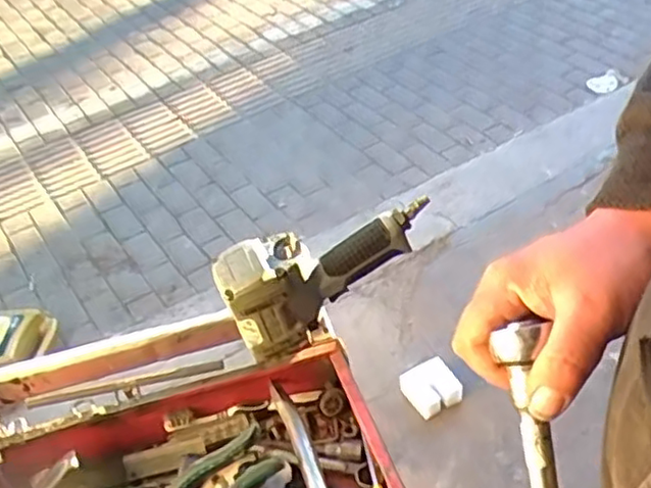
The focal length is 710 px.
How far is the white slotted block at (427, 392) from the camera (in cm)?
164.0
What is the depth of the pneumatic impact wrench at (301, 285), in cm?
71.2
